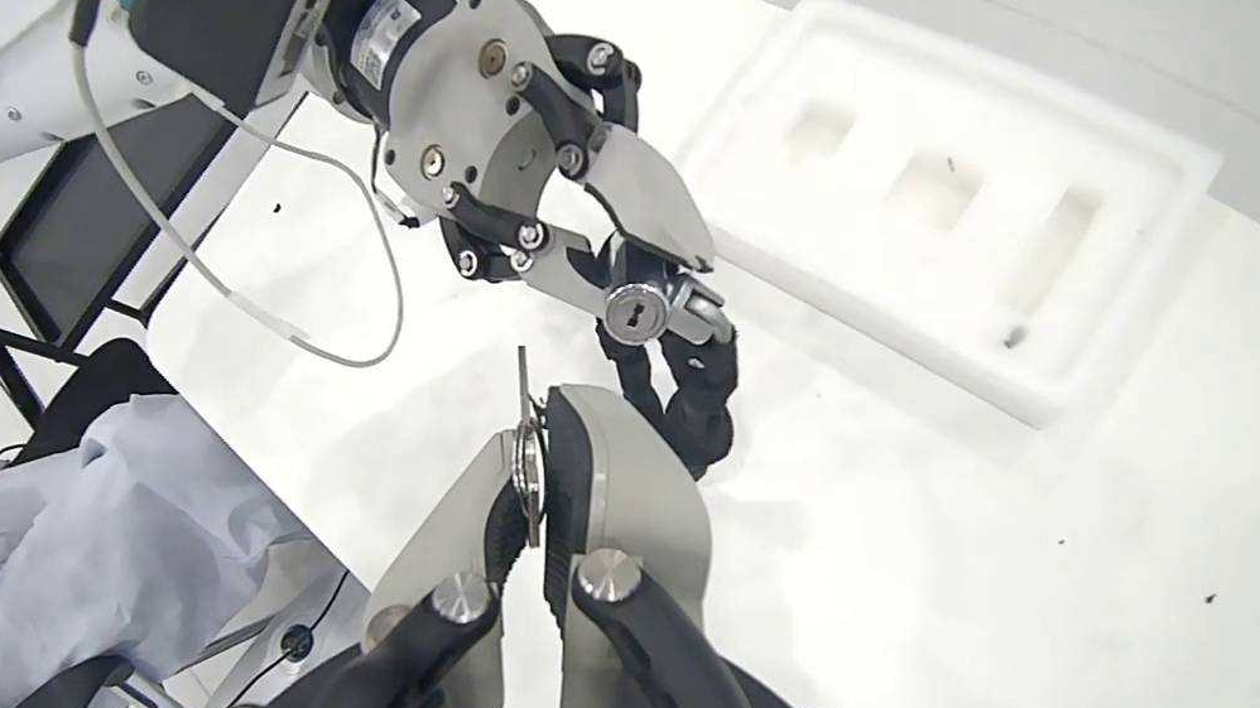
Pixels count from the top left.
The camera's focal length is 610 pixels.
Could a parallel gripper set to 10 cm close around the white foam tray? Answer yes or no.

No.

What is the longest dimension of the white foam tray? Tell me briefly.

Maybe 32.0 cm.

